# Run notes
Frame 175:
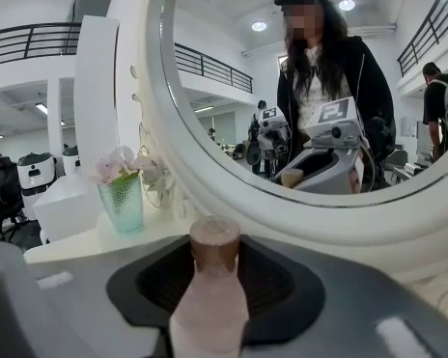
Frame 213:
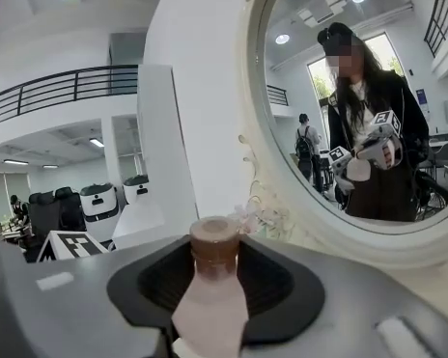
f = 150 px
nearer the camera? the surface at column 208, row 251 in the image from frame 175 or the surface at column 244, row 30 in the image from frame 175 surface at column 208, row 251 in the image from frame 175
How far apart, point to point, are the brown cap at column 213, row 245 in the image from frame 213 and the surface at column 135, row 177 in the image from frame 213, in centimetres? 237.8
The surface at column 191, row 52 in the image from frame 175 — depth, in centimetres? 271.6
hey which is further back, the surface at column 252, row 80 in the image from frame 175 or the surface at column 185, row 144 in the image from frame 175 surface at column 252, row 80 in the image from frame 175
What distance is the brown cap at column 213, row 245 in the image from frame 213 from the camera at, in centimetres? 9.5
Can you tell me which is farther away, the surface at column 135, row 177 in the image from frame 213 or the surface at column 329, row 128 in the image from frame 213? surface at column 135, row 177 in the image from frame 213
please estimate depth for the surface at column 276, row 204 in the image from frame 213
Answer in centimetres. 34.4
